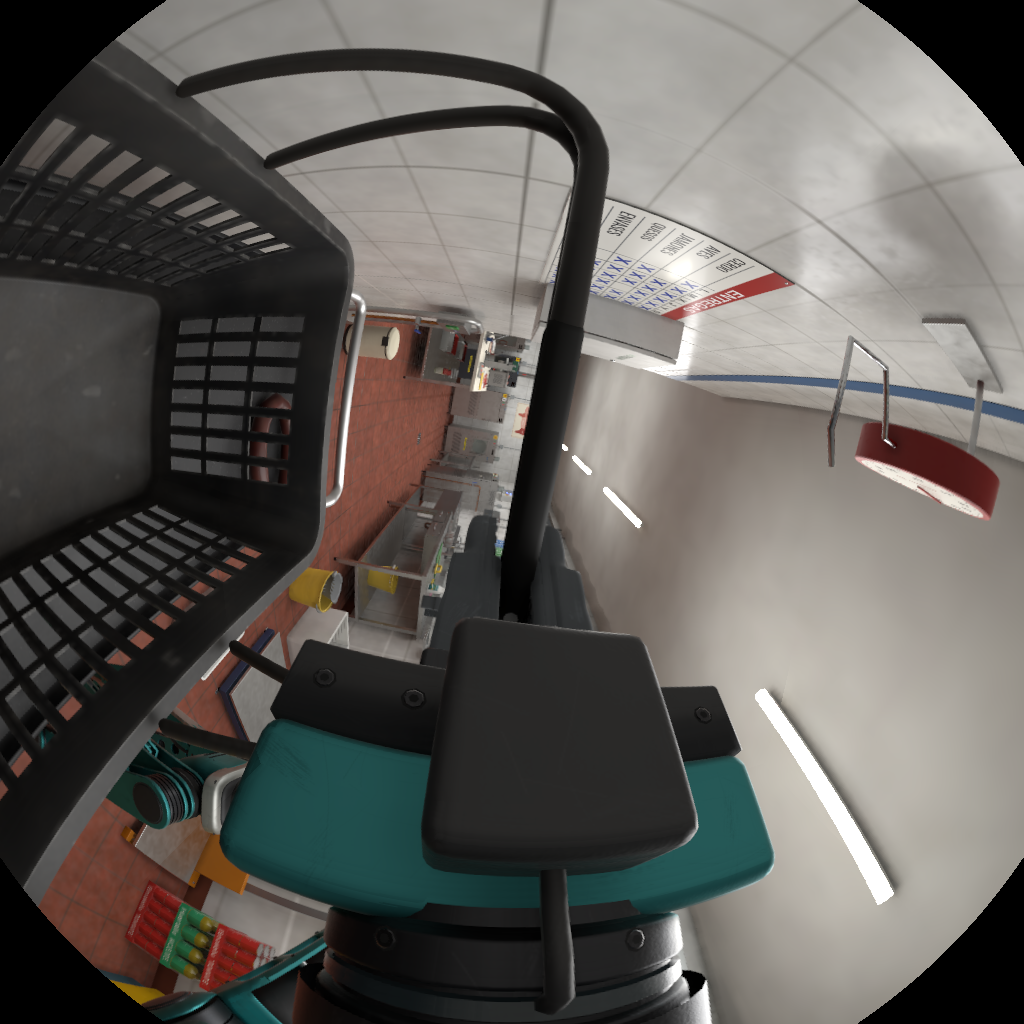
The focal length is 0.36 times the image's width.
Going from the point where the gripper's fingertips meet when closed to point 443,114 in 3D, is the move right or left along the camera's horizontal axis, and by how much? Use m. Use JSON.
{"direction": "left", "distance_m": 0.027}

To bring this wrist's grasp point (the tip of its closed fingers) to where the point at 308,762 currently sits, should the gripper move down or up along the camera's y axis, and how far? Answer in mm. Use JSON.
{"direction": "down", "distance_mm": 24}

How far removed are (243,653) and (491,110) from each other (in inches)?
11.99

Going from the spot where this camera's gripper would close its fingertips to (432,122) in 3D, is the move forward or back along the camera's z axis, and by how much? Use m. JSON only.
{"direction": "back", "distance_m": 0.069}

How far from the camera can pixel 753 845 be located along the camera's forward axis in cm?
3.7

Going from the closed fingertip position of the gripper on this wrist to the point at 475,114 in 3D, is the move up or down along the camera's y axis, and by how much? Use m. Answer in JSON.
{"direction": "up", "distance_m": 0.171}

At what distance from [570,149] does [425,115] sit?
66 millimetres

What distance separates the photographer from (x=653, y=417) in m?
3.594

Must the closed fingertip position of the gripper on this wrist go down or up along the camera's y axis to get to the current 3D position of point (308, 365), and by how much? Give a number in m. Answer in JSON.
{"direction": "up", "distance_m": 0.147}

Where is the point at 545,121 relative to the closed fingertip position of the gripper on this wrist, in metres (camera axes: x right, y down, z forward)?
(0.013, -0.161, -0.074)

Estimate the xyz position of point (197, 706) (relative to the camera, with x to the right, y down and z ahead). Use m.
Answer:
(-1.539, 0.952, 1.179)

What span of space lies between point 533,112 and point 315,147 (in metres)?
0.104

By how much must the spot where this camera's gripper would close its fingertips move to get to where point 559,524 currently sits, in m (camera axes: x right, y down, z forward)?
(0.933, 0.230, 7.108)

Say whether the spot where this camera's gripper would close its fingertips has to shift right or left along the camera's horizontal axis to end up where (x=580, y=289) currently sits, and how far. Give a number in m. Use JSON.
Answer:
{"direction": "right", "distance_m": 0.020}

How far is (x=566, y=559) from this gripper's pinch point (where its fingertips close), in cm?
575.9

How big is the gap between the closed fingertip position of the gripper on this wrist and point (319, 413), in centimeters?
24.6

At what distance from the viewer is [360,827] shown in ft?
0.121

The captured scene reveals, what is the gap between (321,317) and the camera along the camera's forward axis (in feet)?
0.888

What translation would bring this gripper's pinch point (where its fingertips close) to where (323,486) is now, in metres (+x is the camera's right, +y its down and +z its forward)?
(-0.179, -0.040, 0.166)

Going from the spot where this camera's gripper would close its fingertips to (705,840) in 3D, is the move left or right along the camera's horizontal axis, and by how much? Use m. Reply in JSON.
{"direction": "right", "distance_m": 0.033}
